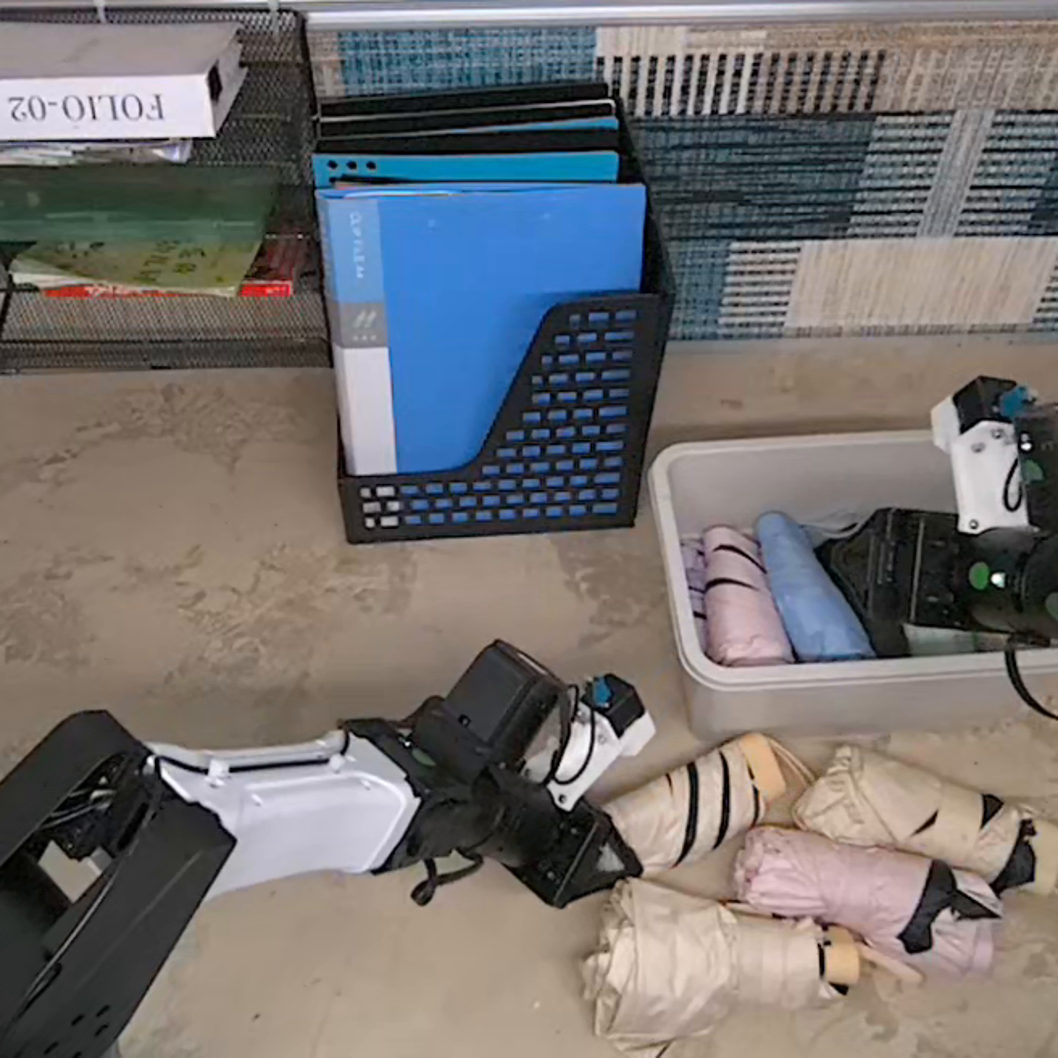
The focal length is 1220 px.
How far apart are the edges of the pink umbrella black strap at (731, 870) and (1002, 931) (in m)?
0.18
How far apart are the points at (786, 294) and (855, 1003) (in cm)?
67.4
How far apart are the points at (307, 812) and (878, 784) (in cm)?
47.0
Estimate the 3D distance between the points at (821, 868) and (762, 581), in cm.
22.4
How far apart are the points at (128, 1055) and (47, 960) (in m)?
0.41
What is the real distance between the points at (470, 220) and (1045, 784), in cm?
61.4
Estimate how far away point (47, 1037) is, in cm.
45.6
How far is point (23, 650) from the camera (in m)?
1.02
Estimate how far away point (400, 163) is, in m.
0.94
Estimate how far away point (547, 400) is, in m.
0.96
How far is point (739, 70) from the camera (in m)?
1.04
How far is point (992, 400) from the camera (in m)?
0.71
